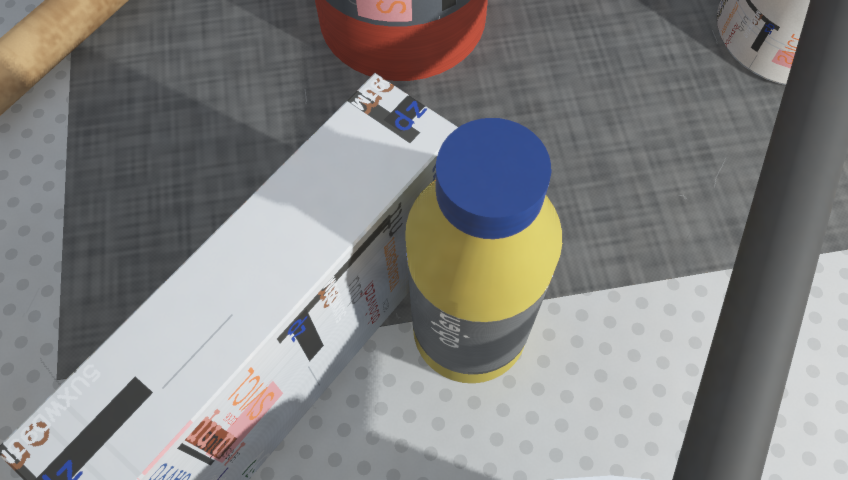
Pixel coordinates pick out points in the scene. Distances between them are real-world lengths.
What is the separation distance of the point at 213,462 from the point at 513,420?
119 millimetres

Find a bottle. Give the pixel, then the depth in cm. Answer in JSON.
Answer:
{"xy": [481, 250], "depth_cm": 20.1}

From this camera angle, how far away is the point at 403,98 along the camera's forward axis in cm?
25.1

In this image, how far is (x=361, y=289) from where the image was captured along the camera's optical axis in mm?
261

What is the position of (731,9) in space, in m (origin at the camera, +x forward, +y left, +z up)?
(0.355, -0.150, 0.112)

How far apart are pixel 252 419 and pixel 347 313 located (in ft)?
0.160

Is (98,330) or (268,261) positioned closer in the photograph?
(268,261)

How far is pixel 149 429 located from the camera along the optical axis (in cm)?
20.5

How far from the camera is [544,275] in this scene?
21.7 cm

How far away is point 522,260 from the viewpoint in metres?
0.207

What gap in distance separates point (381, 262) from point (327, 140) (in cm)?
4.8

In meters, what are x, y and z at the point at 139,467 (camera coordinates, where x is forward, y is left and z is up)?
(0.201, 0.078, -0.063)

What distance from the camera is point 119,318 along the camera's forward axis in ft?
1.033

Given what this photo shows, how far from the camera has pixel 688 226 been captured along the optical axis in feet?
1.083

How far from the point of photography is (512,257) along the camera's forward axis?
204mm

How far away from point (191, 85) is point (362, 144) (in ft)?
0.533

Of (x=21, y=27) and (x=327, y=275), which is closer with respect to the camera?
(x=327, y=275)

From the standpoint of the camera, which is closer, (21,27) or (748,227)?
(748,227)
